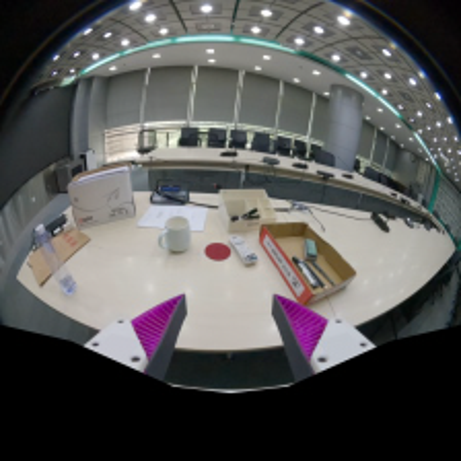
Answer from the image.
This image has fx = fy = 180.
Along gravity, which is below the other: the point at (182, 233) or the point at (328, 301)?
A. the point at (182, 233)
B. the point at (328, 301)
B
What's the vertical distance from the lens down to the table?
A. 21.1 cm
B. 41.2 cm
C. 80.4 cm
B
